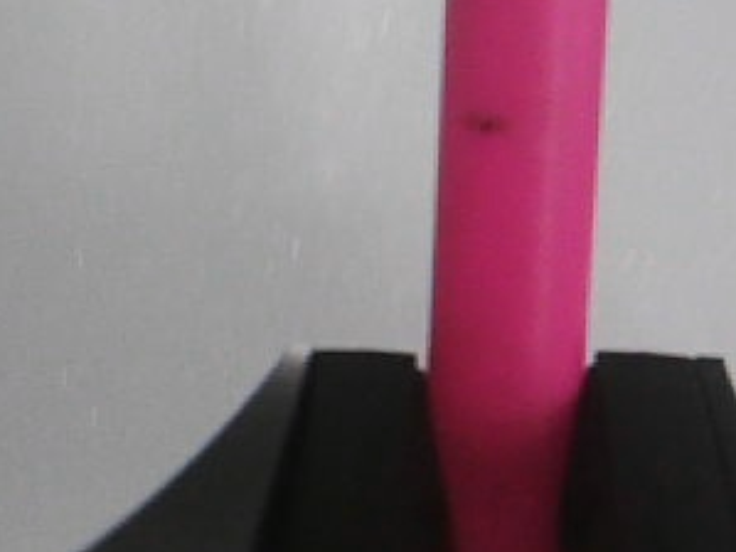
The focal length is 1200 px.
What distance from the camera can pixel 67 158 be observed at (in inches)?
9.01

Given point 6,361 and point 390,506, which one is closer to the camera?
point 390,506

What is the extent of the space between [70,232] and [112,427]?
0.036 metres

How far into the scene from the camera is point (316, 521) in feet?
0.304

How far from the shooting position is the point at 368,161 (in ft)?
0.728

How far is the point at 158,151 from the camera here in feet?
0.744

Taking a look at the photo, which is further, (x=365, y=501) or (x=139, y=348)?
(x=139, y=348)

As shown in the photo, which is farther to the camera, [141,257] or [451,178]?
[141,257]

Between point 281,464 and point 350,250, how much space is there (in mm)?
126

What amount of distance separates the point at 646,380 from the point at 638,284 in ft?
0.359

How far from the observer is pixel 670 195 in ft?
0.703

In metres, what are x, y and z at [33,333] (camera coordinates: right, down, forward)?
(-0.060, 0.010, 0.228)

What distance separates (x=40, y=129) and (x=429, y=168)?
2.84 inches

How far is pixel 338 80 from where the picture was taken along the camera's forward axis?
223mm

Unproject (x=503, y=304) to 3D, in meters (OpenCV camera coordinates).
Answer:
(0.011, 0.002, 0.102)

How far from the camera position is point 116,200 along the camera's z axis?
22.7 centimetres

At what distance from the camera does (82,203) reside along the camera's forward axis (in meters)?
0.228

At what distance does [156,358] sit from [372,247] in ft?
0.142

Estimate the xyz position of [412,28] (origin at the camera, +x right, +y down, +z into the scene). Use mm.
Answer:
(8, -46, 222)

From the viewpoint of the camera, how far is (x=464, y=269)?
10.2 cm

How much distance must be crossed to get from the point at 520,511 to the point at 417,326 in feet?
0.370
